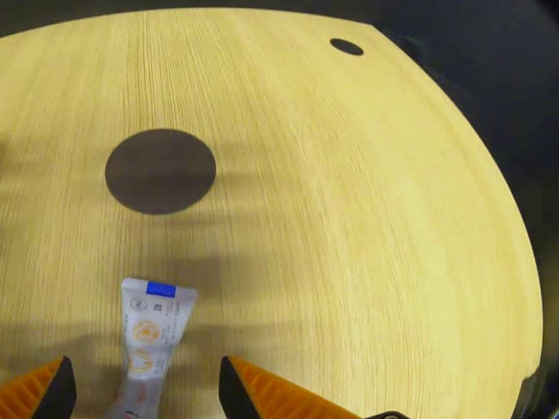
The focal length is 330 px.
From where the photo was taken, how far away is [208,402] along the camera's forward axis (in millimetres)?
183

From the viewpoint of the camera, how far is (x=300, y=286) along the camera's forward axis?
0.245 metres

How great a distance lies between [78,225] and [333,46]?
0.492m

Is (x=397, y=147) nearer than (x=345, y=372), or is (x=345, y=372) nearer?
(x=345, y=372)

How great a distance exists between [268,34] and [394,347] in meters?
0.493

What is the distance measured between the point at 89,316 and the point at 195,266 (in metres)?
0.091

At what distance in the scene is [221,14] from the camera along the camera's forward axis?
0.477 meters

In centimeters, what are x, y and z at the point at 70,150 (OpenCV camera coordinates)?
(-19.5, -6.9, 25.8)

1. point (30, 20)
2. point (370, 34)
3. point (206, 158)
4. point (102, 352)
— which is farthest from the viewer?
point (370, 34)

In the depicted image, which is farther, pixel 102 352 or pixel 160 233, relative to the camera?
pixel 160 233

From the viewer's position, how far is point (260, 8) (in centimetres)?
52.2

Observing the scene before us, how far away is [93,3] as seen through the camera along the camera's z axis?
38.9cm

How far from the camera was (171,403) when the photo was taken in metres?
0.175

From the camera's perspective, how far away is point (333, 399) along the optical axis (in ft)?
0.677

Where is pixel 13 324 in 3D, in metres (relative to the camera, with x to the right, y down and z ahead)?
(-0.189, 0.101, 0.164)

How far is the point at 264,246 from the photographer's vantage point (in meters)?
0.254

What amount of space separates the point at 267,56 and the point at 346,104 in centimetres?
13.3

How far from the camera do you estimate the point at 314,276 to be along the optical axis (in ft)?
0.827

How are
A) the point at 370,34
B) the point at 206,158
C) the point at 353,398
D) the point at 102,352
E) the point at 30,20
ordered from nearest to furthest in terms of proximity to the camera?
the point at 102,352 → the point at 353,398 → the point at 206,158 → the point at 30,20 → the point at 370,34

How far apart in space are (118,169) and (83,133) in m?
0.072

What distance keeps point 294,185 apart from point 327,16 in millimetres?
518

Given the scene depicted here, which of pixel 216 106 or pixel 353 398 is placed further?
pixel 216 106

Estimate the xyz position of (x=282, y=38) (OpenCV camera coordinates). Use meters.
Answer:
(0.035, -0.301, 0.455)
